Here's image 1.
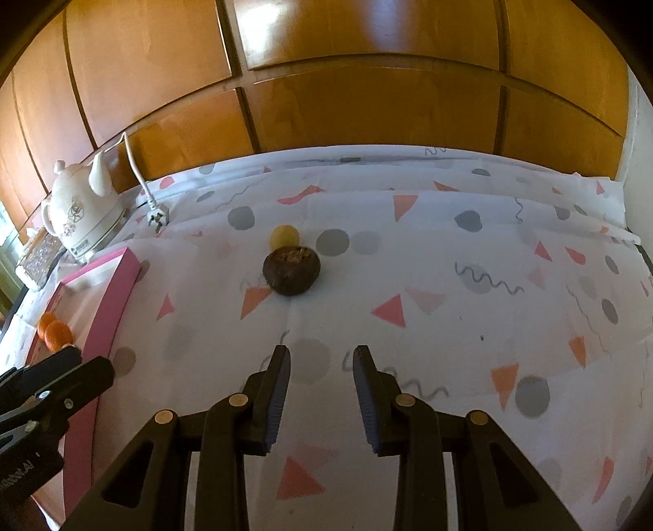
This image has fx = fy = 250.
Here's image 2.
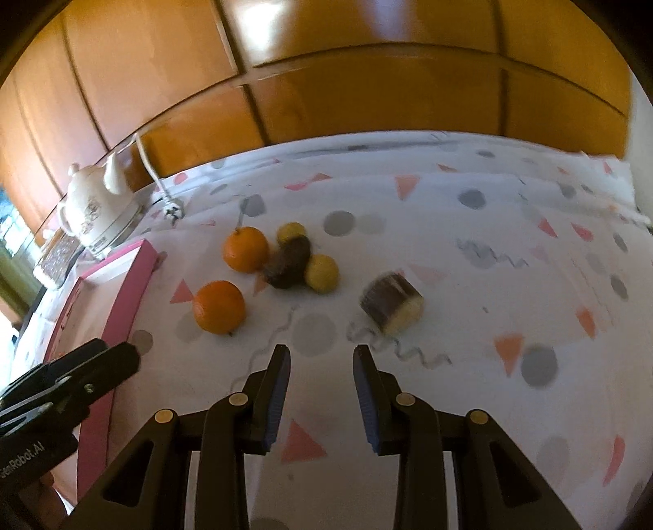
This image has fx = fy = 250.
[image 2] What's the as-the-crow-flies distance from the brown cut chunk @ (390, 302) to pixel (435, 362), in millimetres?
46 millimetres
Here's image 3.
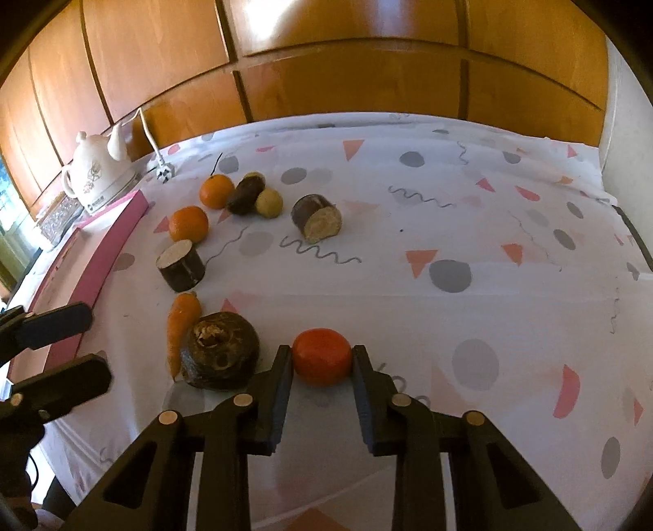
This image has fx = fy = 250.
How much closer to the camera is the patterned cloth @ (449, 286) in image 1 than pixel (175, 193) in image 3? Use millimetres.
107 millimetres
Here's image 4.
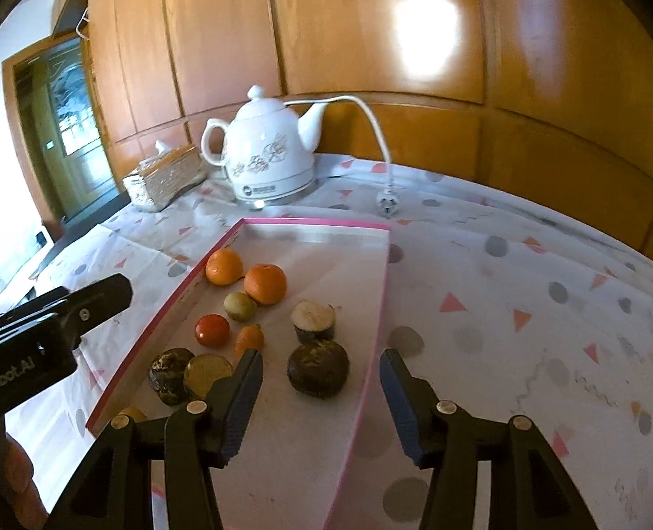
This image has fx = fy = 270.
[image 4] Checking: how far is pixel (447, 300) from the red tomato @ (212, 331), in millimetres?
211 millimetres
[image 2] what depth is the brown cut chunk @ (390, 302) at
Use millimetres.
138 millimetres
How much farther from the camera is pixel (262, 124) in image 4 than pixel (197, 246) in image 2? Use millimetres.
116 millimetres
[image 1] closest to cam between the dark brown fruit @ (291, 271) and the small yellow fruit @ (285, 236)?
the dark brown fruit
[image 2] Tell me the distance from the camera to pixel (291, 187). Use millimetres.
245 millimetres
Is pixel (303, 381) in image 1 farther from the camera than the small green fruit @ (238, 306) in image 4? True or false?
false
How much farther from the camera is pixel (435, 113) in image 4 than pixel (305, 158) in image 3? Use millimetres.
96 millimetres
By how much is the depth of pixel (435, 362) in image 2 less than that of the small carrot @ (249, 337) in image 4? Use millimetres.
64 millimetres
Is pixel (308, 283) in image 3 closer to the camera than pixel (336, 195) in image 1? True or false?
true
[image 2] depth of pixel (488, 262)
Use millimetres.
169 millimetres
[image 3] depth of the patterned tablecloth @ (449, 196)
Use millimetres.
213 millimetres
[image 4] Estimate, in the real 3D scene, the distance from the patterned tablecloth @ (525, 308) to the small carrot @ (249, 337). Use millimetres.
268 millimetres
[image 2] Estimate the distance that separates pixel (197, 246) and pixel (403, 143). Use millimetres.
304 millimetres
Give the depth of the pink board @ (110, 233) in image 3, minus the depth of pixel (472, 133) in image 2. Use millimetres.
-70 millimetres
